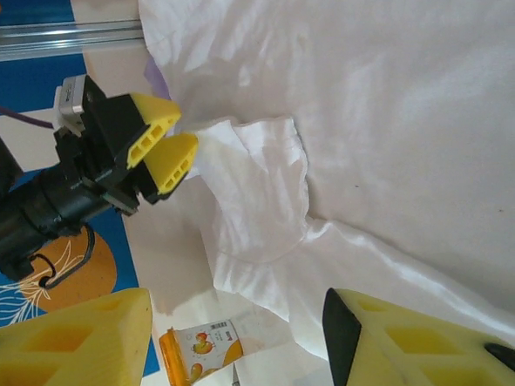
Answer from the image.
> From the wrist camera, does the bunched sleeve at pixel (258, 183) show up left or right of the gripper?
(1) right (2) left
(1)
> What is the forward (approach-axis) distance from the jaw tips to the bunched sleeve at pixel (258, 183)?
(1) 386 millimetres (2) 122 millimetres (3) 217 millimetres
(3)
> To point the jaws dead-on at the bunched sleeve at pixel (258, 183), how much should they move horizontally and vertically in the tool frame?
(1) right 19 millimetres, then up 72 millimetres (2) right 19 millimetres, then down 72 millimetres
(2)
